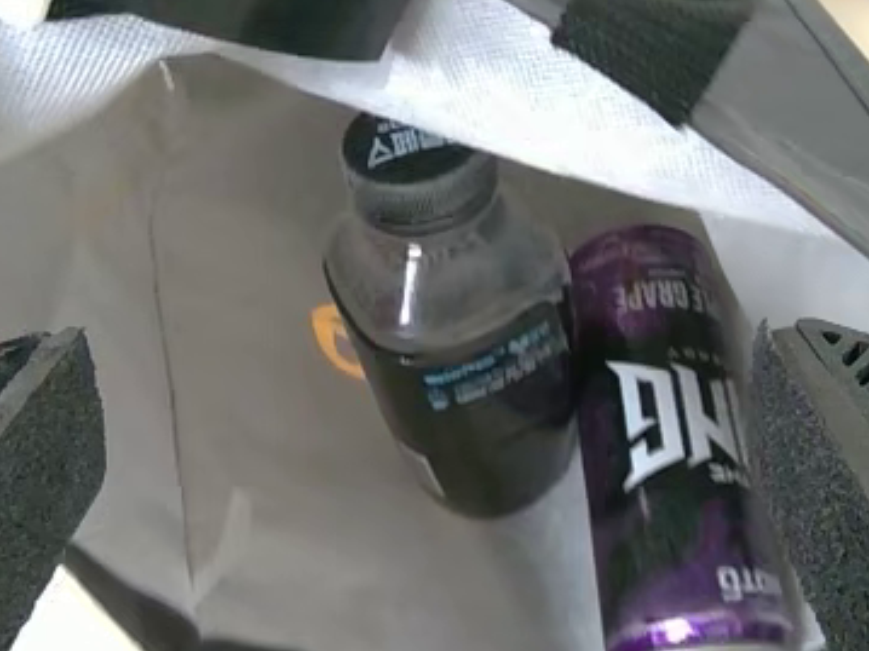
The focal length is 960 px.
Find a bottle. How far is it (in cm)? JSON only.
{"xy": [451, 286], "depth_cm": 26.2}
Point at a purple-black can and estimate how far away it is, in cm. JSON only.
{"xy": [698, 620], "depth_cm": 26.6}
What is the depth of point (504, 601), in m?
0.34
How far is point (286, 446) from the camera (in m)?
0.37
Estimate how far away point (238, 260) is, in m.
0.43
